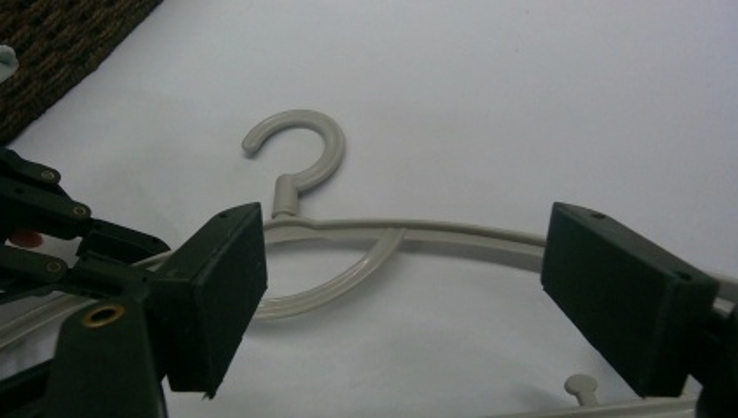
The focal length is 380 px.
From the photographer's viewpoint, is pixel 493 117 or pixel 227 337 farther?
pixel 493 117

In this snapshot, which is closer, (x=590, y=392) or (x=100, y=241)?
(x=590, y=392)

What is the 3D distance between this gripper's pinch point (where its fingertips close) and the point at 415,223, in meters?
0.09

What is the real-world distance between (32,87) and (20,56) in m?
0.02

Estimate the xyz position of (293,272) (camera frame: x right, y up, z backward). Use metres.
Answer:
(-0.039, -0.033, -0.198)

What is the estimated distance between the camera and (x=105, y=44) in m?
0.31

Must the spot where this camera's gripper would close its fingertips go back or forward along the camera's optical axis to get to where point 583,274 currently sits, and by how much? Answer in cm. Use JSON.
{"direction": "back", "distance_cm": 2.7}

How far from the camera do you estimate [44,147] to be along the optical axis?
0.28 metres

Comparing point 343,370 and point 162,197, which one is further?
point 162,197

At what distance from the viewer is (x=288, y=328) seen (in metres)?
0.18

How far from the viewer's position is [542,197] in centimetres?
19.6

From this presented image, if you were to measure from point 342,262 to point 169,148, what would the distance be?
5.94 inches

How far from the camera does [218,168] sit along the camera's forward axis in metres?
0.24

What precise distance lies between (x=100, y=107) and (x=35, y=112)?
0.163 feet

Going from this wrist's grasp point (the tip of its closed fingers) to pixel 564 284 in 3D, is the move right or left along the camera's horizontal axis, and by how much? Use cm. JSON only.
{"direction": "right", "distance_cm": 3.9}

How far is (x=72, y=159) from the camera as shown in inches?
10.46

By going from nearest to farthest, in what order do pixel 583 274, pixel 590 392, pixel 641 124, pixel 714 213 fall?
pixel 583 274, pixel 590 392, pixel 714 213, pixel 641 124

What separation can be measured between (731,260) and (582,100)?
0.11 meters

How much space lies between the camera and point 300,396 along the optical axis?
16.9 cm

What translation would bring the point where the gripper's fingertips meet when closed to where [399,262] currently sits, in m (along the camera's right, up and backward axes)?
(0.007, -0.020, -0.079)

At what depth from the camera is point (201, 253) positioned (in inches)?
2.89

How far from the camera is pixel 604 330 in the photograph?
0.08 meters

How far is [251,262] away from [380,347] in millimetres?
103

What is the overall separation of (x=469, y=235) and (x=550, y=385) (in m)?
0.07

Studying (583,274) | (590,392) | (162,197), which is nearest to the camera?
(583,274)

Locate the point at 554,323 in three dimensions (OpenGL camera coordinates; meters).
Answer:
(0.082, -0.051, -0.166)

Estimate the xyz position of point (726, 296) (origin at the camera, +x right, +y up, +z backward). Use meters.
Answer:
(0.152, -0.038, -0.160)
